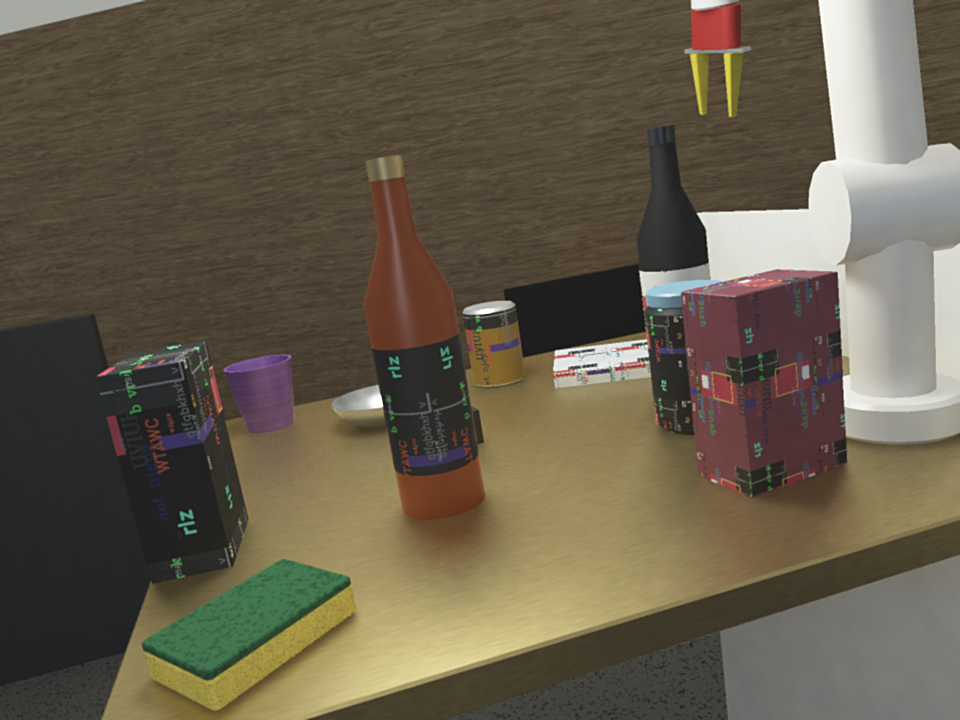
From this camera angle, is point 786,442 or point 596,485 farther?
point 596,485

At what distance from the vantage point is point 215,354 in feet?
14.919

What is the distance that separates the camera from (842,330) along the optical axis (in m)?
0.915

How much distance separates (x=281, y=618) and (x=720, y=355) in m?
0.368

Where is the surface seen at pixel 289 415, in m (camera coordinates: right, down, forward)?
(-0.256, 0.075, 1.001)

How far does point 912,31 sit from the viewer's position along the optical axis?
608mm

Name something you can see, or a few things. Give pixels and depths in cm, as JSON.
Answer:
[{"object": "bottle", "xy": [419, 361], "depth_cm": 60.4}, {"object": "cup", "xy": [263, 392], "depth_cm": 96.7}]

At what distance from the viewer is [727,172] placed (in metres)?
3.764

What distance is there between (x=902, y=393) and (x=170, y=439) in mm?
610

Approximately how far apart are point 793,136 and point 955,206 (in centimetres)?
342.4

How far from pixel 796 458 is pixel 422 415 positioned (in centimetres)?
30.2

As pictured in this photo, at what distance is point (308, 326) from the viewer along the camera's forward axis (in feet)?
14.401

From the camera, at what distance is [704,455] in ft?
2.046

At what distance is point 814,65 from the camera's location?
357.7 cm

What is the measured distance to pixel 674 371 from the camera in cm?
72.1

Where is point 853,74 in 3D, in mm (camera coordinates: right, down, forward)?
(308, -236, 615)

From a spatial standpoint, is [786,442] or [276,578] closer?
[276,578]
